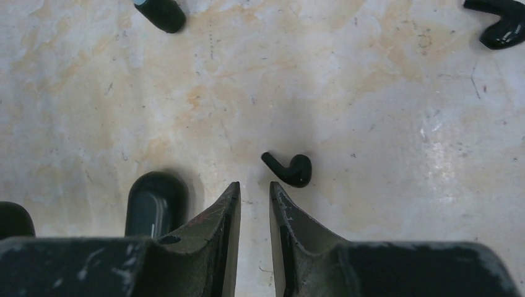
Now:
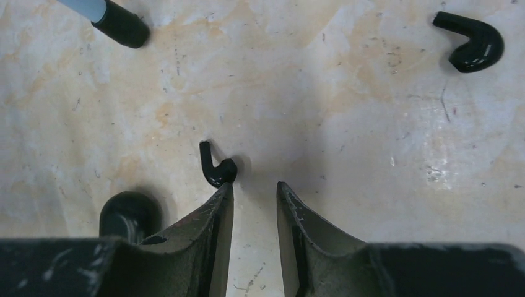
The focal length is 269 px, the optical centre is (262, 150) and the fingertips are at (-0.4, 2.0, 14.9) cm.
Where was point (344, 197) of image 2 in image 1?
[374, 174]
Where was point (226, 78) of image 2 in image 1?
[259, 61]
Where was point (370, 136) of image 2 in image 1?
[401, 114]
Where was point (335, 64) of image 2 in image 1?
[367, 46]
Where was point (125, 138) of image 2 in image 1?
[155, 120]
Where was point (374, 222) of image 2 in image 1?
[403, 200]
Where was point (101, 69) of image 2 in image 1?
[136, 54]
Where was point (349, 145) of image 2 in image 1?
[380, 124]
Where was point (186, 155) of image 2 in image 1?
[216, 136]
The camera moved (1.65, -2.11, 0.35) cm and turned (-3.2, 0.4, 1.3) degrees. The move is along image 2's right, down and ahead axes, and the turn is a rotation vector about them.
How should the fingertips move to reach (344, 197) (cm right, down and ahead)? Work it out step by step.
In image 1: (374, 174)
Lens distortion: small
Corrected for the turn = (374, 174) rotated by (3.2, -0.4, -1.3) degrees = (372, 156)
Disparity in y = 156 − 197 = -41 px
Pixels from centre = 156 − 150 = 6 px
Depth = (focal length × move down − pixels from centre × move ahead) / disparity = (269 × (-2.11) − 6 × 0.35) / (-41) = (-567.59 − 2.1) / (-41) = -569.69 / (-41) = 13.9 cm
Right of the camera = (x − centre x) × depth / focal length = (344 − 262) × 13.9 / 269 = 4.2 cm
Down from the camera = (y − centre y) × depth / focal length = (197 − 150) × 13.9 / 269 = 2.4 cm
From the fingertips = (right, down, depth) − fingertips = (4.2, 2.4, 13.9) − (-0.4, 2.0, 14.9) = (4.6, 0.4, -1.0) cm
Would the fingertips close on that exact spot? maybe
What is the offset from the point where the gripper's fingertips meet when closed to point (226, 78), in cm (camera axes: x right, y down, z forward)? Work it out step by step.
In image 1: (259, 61)
Lens distortion: small
Corrected for the turn = (259, 61) rotated by (3.2, -0.4, -1.3) degrees = (255, 44)
Disparity in y = 44 − 78 = -34 px
Pixels from centre = 44 − 150 = -106 px
Depth = (focal length × move down − pixels from centre × move ahead) / disparity = (269 × (-2.11) − (-106) × 0.35) / (-34) = (-567.59 − (-37.1)) / (-34) = -530.49 / (-34) = 15.6 cm
Right of the camera = (x − centre x) × depth / focal length = (226 − 262) × 15.6 / 269 = -2.1 cm
Down from the camera = (y − centre y) × depth / focal length = (78 − 150) × 15.6 / 269 = -4.2 cm
From the fingertips = (right, down, depth) − fingertips = (-2.1, -4.2, 15.6) − (-0.4, 2.0, 14.9) = (-1.7, -6.2, 0.7) cm
Would the fingertips close on that exact spot? no
